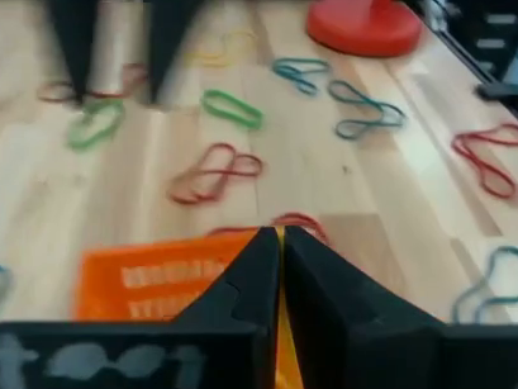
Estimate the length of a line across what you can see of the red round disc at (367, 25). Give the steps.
Physical size: about 14.2 cm
Edge pixels: (308, 18), (420, 32)
Apparent size = sqrt((420 - 308)^2 + (32 - 18)^2) = 113 px
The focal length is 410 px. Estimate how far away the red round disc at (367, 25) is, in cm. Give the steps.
Depth = focal length * physical size / apparent size = 410 * 14.2 / 113 = 51.5 cm
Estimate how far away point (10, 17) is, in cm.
54.1
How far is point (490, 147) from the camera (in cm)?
37.7
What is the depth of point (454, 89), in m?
0.45
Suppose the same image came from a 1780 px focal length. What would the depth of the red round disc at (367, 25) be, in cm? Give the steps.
Depth = focal length * physical size / apparent size = 1780 * 14.2 / 113 = 223.7 cm
